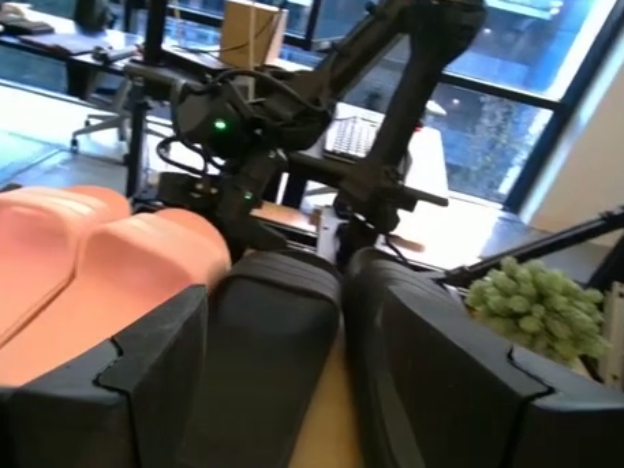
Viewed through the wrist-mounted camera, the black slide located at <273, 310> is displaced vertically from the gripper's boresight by 11 cm down.
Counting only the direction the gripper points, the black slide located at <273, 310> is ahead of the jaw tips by 18 cm.
